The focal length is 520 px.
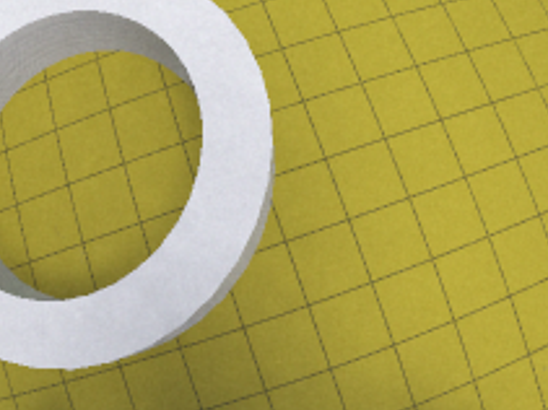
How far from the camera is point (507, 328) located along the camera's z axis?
5.19 inches

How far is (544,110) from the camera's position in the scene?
0.14 metres

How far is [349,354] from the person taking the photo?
132mm

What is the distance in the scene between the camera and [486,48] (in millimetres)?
147

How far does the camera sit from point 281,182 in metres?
0.14
